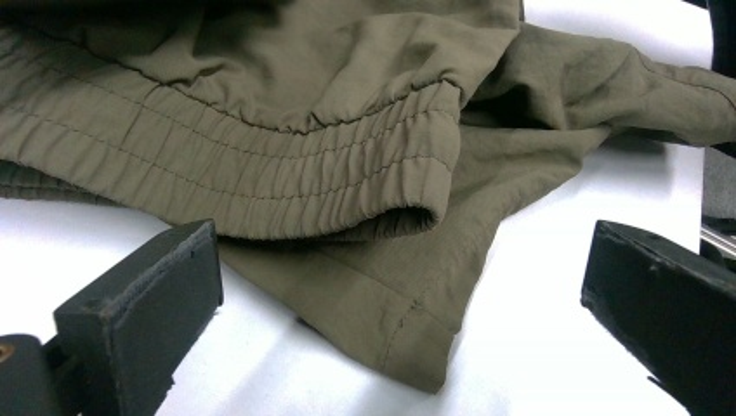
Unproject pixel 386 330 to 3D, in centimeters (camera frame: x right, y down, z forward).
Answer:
(0.6, 4.3, 13.4)

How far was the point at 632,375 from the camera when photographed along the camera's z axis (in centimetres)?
14.3

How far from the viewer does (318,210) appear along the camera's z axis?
0.126 meters

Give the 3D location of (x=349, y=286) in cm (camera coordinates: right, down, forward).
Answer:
(-0.7, 2.9, 14.1)

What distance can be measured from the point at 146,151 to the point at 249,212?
47 mm

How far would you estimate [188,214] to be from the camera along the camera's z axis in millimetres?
131

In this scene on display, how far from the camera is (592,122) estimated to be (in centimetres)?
20.7

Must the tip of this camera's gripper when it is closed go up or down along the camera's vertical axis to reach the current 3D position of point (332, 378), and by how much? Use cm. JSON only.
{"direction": "down", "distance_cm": 4.8}

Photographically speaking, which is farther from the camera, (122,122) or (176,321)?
(122,122)

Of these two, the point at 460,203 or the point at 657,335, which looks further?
the point at 460,203

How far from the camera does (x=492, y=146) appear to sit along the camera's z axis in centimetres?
18.8

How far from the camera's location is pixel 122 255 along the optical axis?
130mm

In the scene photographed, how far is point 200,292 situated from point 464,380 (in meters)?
0.096

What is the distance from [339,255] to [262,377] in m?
0.049

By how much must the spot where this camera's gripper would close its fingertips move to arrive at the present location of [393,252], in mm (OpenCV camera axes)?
(0, 10, 33)

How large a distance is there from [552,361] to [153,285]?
137mm

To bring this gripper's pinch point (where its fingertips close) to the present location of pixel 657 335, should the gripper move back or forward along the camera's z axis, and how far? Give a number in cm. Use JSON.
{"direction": "back", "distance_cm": 4.6}

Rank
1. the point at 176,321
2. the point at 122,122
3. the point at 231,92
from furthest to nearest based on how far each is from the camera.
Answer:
the point at 231,92 > the point at 122,122 > the point at 176,321

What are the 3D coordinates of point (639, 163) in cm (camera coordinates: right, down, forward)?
(16.1, -2.6, 22.1)

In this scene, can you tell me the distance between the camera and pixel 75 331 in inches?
2.04

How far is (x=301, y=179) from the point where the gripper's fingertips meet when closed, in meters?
0.045

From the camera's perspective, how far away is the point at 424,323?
0.138 meters

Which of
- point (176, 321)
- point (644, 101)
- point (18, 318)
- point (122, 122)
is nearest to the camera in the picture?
point (176, 321)

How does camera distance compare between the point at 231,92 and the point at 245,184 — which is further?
the point at 231,92

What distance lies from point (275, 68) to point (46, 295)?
0.130 meters

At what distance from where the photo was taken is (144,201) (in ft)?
0.422

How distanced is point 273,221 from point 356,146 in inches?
1.56
